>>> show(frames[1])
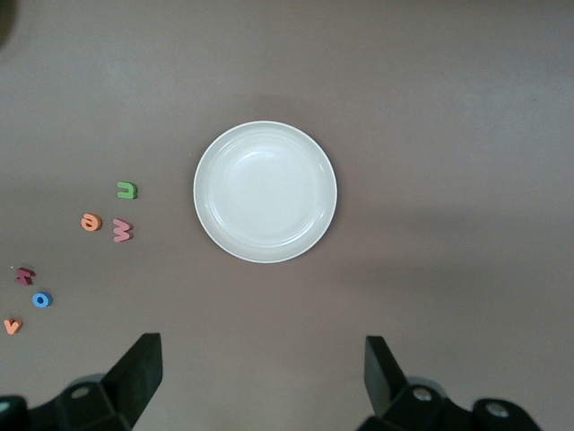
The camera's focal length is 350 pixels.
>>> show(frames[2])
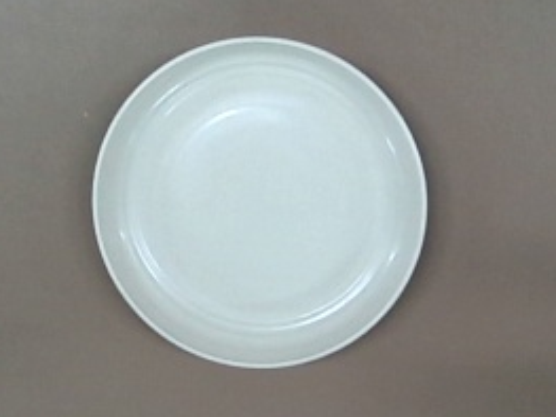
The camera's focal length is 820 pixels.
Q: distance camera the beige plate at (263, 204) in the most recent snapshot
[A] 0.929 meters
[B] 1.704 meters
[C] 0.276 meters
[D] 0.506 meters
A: [D]
